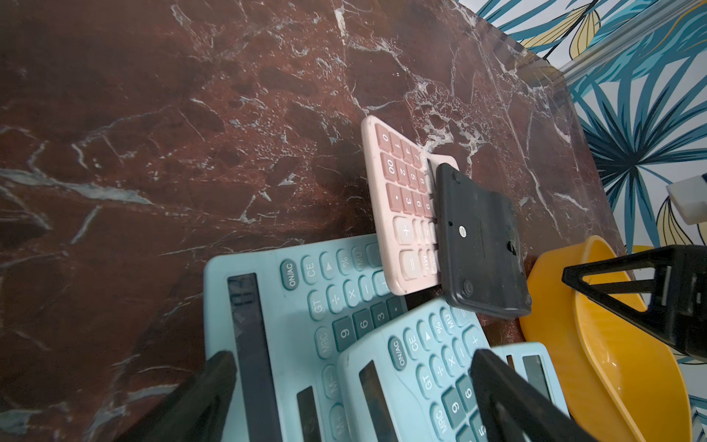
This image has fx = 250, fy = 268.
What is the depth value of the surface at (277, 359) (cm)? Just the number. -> 13.4
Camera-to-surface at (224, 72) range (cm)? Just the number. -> 19.5
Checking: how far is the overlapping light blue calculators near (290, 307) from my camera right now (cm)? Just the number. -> 14.8
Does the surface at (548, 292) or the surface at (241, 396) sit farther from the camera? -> surface at (548, 292)
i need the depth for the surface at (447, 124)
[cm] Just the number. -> 32.3
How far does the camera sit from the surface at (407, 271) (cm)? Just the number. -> 15.8
